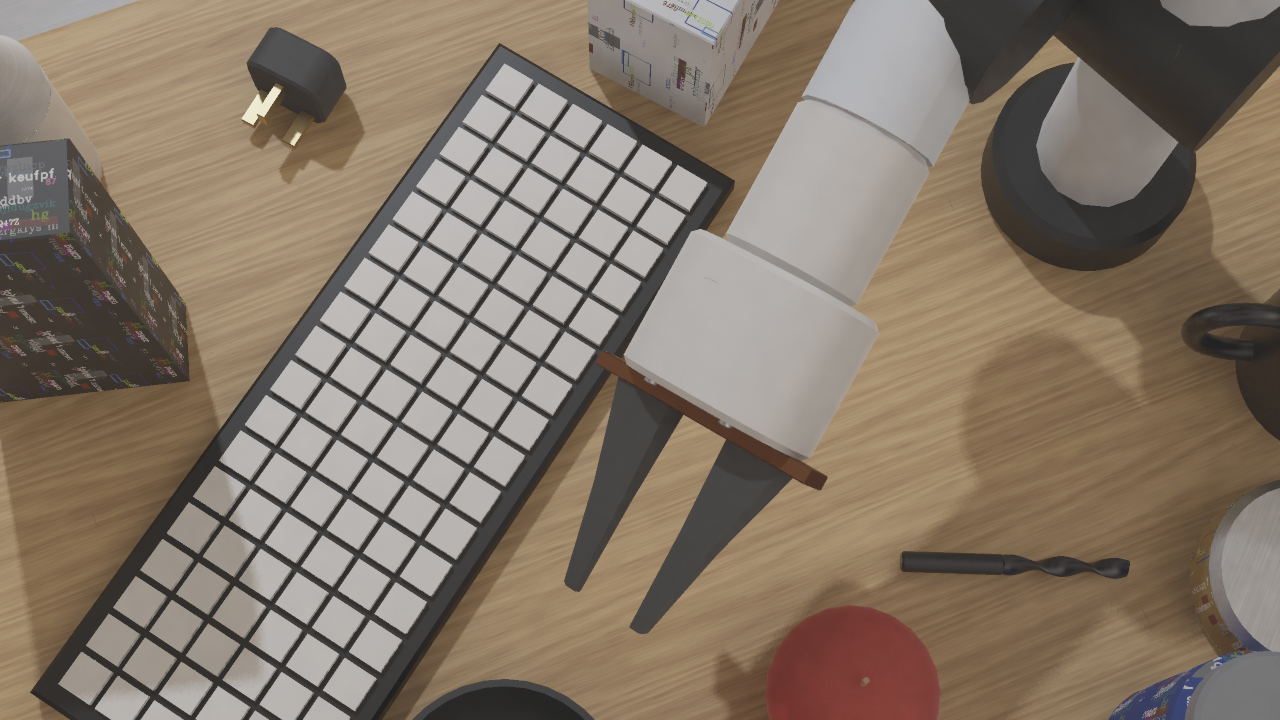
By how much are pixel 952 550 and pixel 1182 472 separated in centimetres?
11.1

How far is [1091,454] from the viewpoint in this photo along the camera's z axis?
2.675 ft

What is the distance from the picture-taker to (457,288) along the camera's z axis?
2.677 feet

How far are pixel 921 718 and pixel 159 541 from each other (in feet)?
1.085

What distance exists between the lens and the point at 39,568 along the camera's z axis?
79.4 centimetres

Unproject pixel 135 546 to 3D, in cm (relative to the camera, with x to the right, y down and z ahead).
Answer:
(-21.7, 8.0, 78.5)

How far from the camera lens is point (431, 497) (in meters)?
0.791

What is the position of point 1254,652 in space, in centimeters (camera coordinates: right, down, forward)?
(22.3, 10.6, 66.2)

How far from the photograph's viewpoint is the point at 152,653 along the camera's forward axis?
767 millimetres

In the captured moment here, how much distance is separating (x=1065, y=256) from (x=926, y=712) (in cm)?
22.4

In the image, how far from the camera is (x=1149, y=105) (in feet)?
2.268

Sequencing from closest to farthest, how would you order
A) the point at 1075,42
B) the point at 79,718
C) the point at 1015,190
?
the point at 1075,42
the point at 79,718
the point at 1015,190

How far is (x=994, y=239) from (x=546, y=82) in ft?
0.724

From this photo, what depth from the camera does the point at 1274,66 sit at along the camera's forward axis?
2.281 feet

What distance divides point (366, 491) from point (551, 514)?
8.2cm

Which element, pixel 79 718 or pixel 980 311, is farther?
pixel 980 311

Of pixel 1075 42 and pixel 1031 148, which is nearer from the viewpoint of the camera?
pixel 1075 42

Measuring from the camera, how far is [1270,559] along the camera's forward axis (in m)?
0.767

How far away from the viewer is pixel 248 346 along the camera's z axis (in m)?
0.825

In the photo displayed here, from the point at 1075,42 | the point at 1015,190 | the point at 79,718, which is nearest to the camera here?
the point at 1075,42

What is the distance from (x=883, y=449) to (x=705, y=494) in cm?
18.0

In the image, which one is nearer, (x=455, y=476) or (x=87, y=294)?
(x=87, y=294)

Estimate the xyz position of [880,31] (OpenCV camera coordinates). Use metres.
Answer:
(0.085, -0.116, 0.641)
